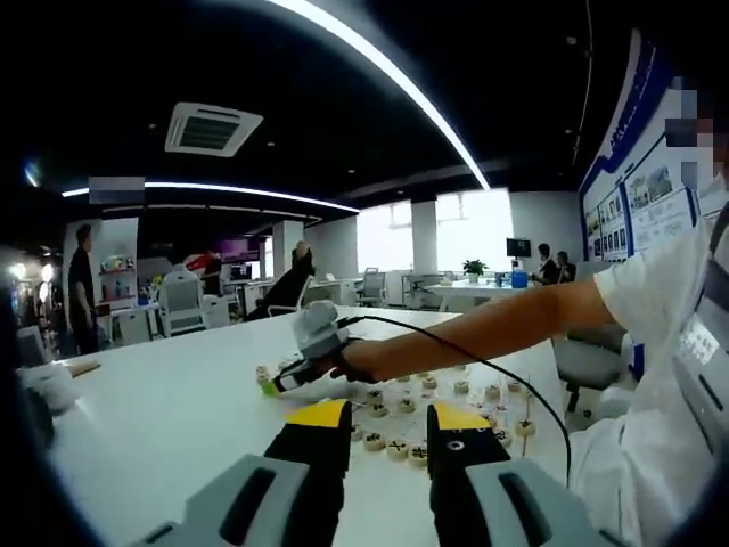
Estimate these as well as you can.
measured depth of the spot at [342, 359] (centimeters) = 35
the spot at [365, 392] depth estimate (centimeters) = 39
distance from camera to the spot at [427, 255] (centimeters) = 519
